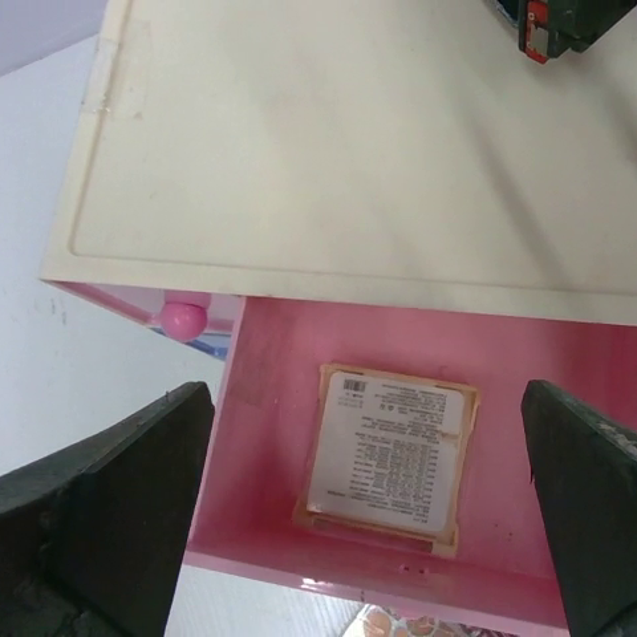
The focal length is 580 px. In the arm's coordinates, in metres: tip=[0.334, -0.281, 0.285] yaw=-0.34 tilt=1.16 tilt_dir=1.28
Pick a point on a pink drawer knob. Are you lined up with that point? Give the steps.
Pink drawer knob: pixel (183, 319)
Spot straight below the gripper: (395, 425)
Offset right in the image ≈ -0.083 m
Offset up in the image ≈ 0.041 m
Image right, in the arm's axes = (cos(yaw), sin(yaw)) = (cos(-0.34), sin(-0.34)) = (0.943, -0.333)
Image up, in the arm's axes = (-sin(yaw), cos(yaw)) = (0.333, 0.943)
Move = offset right * image right + offset up * image up = -0.083 * (0.943, -0.333) + 0.041 * (0.333, 0.943) = (-0.065, 0.066) m
Goal = tip + move = (0.334, -0.281) + (-0.065, 0.066) = (0.269, -0.215) m
Distance to move = sqrt((-0.065)^2 + 0.066^2) = 0.093 m
Lined up (within 0.02 m)? 0.093 >= 0.02, so no
